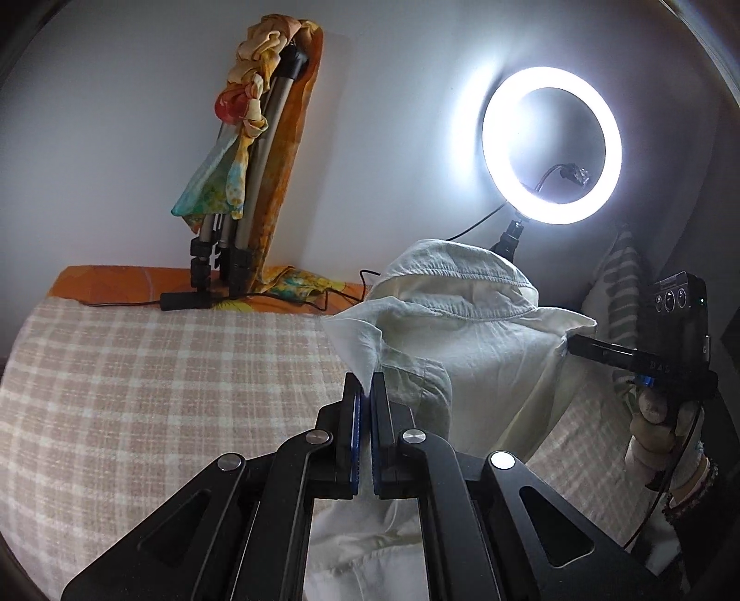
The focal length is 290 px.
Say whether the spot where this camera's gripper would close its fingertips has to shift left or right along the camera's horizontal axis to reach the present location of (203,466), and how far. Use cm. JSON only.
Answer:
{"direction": "left", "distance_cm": 12.3}

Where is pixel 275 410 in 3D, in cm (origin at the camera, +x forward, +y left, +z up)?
(22.9, 7.9, -9.4)

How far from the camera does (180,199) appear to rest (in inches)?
8.17

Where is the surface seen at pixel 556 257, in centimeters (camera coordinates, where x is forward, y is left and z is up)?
(52.2, -43.2, 10.7)

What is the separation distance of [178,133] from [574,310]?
100.8 centimetres

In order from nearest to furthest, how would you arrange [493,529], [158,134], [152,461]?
[493,529], [152,461], [158,134]

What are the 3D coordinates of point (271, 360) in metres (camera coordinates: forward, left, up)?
(0.270, 0.093, -0.056)

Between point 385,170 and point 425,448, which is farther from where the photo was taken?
point 385,170

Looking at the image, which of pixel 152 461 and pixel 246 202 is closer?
pixel 152 461

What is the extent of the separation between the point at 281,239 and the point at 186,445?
26.9 centimetres

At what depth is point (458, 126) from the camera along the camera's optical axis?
30.1 cm

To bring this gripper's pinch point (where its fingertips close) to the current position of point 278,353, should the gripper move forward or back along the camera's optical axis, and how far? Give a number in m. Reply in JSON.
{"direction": "forward", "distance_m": 0.149}

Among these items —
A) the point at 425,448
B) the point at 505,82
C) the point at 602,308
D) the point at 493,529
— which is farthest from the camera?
the point at 602,308

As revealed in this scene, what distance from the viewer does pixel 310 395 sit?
255 mm

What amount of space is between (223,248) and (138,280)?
13.4 cm

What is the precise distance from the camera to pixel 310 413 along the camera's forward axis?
241 millimetres

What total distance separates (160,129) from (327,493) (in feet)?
1.136

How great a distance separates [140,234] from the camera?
26.4 cm

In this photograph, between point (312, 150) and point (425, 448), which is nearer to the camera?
point (425, 448)

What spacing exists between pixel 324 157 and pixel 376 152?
0.206 feet

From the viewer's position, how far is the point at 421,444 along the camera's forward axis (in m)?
0.072

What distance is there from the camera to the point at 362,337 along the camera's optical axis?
0.124 m

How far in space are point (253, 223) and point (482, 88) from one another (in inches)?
13.27

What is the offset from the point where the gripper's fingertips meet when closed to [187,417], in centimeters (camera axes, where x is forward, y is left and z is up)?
(5.8, 14.8, -6.0)

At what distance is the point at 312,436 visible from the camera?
0.076 meters

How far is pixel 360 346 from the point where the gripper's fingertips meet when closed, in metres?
0.019

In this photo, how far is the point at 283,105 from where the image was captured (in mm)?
199
